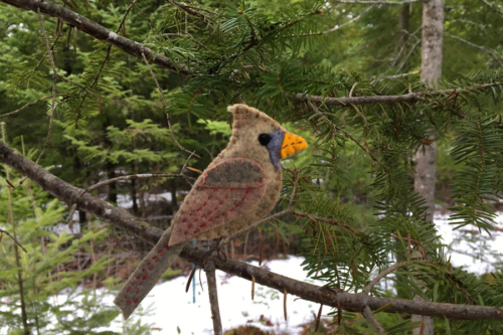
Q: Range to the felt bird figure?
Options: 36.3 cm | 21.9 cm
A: 21.9 cm
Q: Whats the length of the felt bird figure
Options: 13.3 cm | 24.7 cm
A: 13.3 cm
